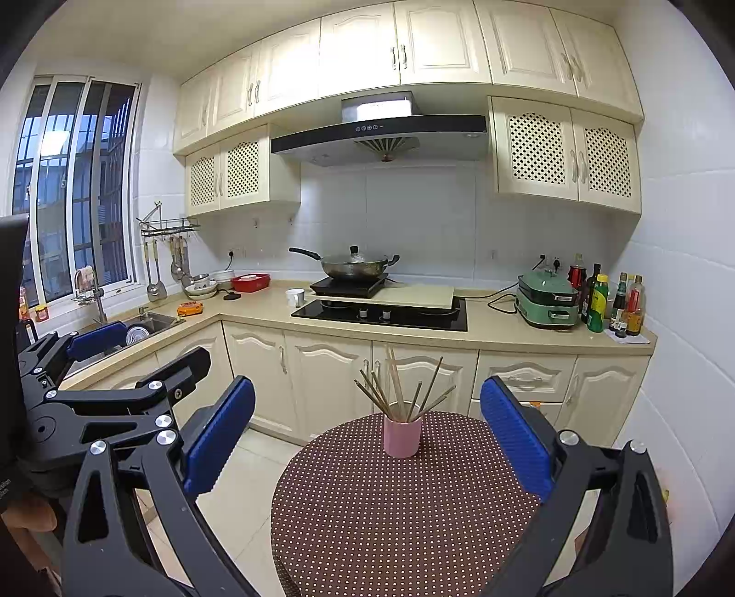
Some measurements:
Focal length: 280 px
### Pick the farther one: the pink cup at (402, 435) or the wok at (354, 264). Reply in plain English.
That would be the wok.

### Please estimate how far the wok at (354, 264) lies from the brown dotted cloth at (391, 510). Reply in plain English.
Straight line: 37.7 inches.

### Which one's nearer, the white mug at (295, 297) or the brown dotted cloth at (391, 510)? Reply in plain English.
The brown dotted cloth is the nearer one.

### Not the pixel distance, the real one: how far is the L-shaped counter at (496, 333) from the white mug at (295, 297)? Reply in plain English.
Around 35.2 inches, point to point.

### how far away is point (453, 414) from the camera in this shot
Reply in plain English.
I'd say 26.7 inches.

### what depth is the green cooker at (547, 299) at
Reply in plain English.
That's 36.2 inches.

